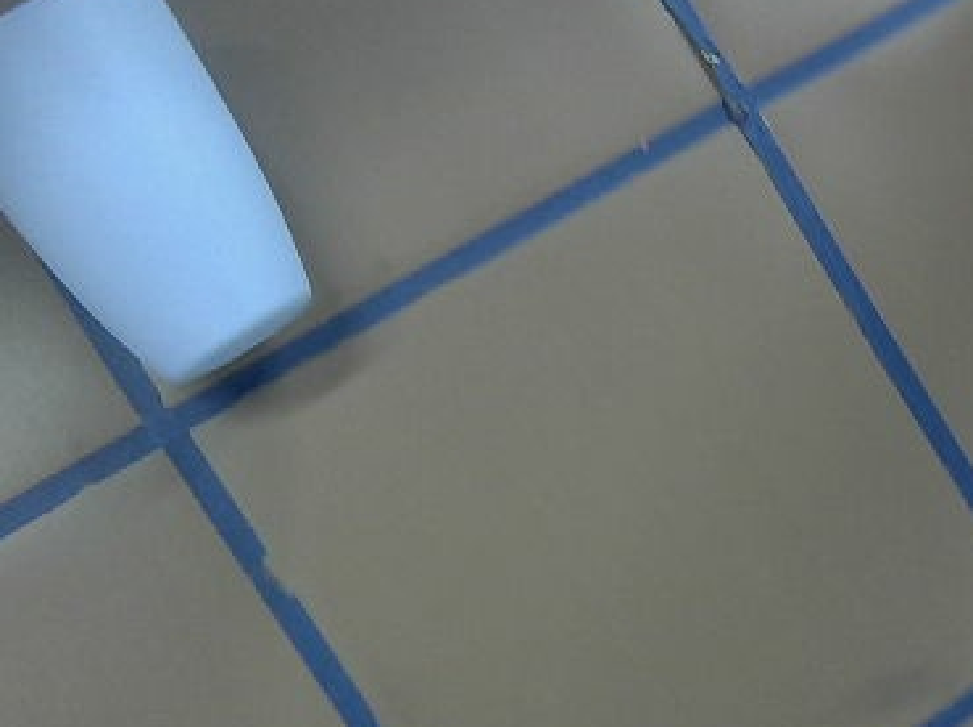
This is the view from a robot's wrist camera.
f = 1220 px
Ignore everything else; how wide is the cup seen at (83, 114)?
71 millimetres.
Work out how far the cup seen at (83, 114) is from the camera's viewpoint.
347 millimetres.
